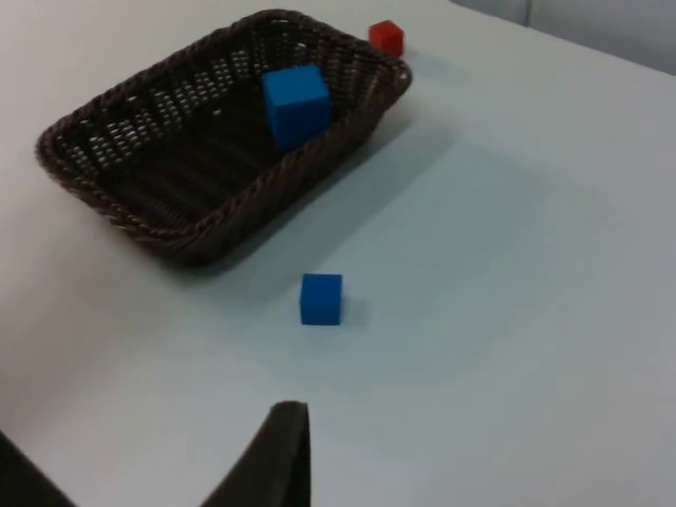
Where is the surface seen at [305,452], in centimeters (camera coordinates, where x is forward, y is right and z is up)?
(10.0, -0.5, -2.8)

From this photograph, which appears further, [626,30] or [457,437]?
[626,30]

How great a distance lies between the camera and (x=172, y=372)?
450mm

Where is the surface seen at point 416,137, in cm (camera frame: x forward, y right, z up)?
(61.8, 7.6, 12.9)

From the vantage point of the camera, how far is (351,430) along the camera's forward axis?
0.418 metres

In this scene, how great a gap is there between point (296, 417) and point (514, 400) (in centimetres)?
35.1

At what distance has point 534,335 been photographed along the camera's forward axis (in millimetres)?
464

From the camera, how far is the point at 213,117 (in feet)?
2.050

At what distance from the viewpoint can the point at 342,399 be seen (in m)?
0.432

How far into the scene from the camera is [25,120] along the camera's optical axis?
646 mm

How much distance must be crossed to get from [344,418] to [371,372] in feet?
0.130

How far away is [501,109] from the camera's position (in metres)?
0.644

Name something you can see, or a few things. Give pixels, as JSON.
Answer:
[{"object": "basket", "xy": [160, 222]}]

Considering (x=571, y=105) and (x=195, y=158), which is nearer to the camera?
(x=195, y=158)

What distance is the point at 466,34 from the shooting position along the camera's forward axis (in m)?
0.739

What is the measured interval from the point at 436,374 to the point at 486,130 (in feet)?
0.927

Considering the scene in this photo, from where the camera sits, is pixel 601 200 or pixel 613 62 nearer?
pixel 601 200

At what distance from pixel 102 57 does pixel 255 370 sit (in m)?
0.456
